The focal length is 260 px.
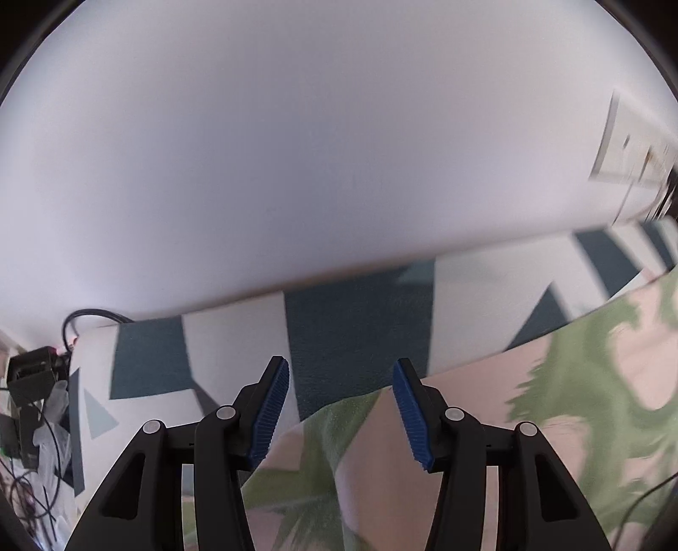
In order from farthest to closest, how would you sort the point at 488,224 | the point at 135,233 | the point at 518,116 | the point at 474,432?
the point at 488,224 > the point at 135,233 > the point at 518,116 > the point at 474,432

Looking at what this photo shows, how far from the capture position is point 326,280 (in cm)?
18.0

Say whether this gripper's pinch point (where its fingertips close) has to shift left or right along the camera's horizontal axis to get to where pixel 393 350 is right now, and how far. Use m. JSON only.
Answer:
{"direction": "right", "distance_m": 0.032}

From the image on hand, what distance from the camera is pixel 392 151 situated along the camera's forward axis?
11.0 cm

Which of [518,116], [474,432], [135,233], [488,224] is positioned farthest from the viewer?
[488,224]

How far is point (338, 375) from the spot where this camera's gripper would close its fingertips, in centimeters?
2.2

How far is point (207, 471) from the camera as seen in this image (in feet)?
0.15

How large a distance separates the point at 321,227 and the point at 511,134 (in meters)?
0.12

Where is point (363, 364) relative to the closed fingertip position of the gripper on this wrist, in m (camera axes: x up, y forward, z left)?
(-0.008, 0.017, -0.014)

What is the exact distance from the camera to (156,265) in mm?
140

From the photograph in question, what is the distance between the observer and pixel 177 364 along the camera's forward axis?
0.545ft

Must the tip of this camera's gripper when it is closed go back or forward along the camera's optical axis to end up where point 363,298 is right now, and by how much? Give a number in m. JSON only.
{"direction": "forward", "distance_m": 0.040}

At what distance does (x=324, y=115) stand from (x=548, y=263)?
18.7 centimetres

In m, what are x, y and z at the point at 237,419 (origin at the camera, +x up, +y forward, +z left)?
(-0.039, 0.067, 0.031)

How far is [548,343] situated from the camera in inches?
4.90

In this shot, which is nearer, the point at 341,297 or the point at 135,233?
the point at 135,233

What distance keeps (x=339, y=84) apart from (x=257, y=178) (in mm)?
58

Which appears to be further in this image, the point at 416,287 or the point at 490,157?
the point at 416,287

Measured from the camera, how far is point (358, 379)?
0.14 m

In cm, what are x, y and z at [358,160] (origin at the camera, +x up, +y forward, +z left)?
(6.1, 11.2, -0.9)

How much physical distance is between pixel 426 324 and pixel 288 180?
0.370 feet

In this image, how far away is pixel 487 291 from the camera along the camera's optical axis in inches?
6.09

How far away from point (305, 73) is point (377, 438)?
0.16 m

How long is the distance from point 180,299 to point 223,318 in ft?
0.12

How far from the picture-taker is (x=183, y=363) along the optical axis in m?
0.17

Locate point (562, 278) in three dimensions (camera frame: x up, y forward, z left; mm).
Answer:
(10, 145, -171)

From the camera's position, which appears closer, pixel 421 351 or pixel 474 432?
pixel 474 432
